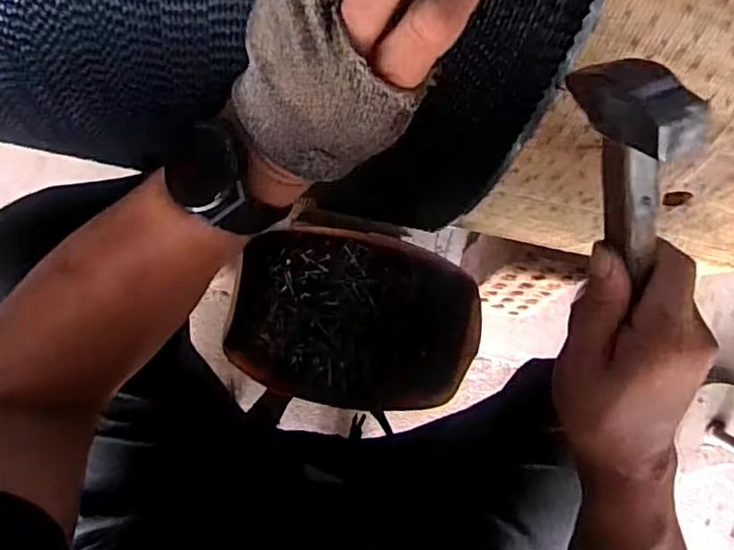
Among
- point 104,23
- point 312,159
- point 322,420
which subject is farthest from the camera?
point 322,420

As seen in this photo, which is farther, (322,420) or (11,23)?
(322,420)

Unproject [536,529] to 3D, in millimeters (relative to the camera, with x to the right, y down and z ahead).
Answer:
(154, 231, 539)

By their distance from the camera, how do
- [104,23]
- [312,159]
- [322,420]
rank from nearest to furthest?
[312,159]
[104,23]
[322,420]

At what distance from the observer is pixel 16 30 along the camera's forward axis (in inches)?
12.51

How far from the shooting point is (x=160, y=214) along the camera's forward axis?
30.6 cm

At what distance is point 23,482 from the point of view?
294mm

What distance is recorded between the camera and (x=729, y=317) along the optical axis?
1009 mm

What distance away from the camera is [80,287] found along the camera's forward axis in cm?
30.4

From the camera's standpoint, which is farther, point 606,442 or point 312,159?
point 606,442

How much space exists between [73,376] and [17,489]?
0.058m

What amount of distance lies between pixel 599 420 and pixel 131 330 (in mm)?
257

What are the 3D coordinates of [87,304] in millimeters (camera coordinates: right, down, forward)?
(-141, 15, 301)

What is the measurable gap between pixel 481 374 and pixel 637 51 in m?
0.712

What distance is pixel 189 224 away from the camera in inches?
12.01

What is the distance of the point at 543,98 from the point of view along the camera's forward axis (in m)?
0.328

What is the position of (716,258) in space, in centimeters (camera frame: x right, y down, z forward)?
(27.5, -1.3, 46.8)

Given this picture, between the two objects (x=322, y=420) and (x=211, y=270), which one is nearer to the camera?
(x=211, y=270)

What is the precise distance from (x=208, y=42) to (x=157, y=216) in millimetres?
97

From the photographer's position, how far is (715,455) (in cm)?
97.5

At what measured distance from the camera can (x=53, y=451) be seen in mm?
310

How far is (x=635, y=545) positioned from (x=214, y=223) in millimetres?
305
